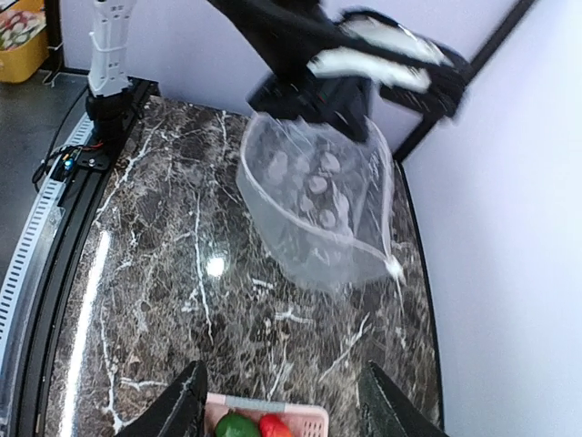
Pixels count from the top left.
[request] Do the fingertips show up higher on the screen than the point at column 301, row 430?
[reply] Yes.
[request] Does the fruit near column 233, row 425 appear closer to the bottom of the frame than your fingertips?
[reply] Yes.
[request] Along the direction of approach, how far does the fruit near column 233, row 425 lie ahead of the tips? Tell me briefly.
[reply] Roughly 13.5 cm.
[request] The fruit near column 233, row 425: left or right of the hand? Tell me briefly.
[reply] Left, I think.
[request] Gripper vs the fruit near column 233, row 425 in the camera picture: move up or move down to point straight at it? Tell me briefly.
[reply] Down from the camera's view.
